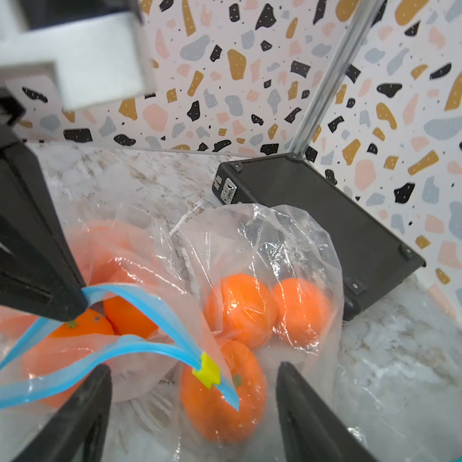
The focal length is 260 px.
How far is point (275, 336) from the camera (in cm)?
27.4
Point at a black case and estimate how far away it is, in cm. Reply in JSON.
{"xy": [275, 180], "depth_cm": 46.1}
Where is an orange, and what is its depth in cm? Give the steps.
Location: (224, 424)
Edge pixels: (188, 418), (263, 374)
Span in pixels = √((263 − 188)² + (418 − 374)²) = 87 px
Real span ≈ 7.1 cm
Distance = focal length × real span ÷ span in pixels = 260 × 7.1 ÷ 87 = 21.2 cm
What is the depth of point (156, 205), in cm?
44.3
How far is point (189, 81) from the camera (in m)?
0.569
